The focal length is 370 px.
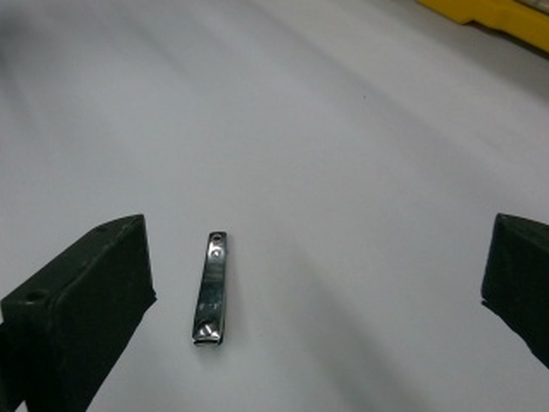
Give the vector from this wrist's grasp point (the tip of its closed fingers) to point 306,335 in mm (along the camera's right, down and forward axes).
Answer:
(2, 48, 44)

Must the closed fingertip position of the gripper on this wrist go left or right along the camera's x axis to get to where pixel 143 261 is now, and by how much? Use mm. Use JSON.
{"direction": "left", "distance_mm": 42}

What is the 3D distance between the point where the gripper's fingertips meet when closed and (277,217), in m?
0.081

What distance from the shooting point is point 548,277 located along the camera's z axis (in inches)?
2.93

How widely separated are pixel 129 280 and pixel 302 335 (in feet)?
0.308

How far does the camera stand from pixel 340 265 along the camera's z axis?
175 millimetres

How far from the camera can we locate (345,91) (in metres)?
0.248

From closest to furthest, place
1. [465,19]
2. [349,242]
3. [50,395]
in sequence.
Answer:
[50,395], [349,242], [465,19]

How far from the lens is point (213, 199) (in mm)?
201

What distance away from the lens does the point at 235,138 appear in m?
0.227

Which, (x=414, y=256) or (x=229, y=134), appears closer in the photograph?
(x=414, y=256)

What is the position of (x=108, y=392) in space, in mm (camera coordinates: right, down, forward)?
(-65, 73, 147)

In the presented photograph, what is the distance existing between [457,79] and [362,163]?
105 millimetres

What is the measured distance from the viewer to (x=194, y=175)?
21.1 centimetres

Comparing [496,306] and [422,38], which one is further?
[422,38]

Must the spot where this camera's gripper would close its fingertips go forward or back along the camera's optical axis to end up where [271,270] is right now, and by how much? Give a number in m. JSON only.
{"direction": "forward", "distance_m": 0.063}

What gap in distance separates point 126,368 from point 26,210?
0.361ft

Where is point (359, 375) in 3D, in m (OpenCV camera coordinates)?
(0.034, 0.067, 0.146)

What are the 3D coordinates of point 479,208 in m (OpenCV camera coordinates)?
(0.105, 0.001, 0.188)

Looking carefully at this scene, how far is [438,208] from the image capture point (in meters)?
0.190

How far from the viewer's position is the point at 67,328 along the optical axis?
6.4 cm

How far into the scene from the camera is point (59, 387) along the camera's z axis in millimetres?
62

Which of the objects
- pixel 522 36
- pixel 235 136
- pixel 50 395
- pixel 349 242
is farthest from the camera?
pixel 522 36

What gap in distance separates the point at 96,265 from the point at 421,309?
0.445 feet

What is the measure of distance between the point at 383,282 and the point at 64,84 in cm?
25.3

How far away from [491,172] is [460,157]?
0.018 meters

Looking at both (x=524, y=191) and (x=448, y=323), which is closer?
(x=448, y=323)
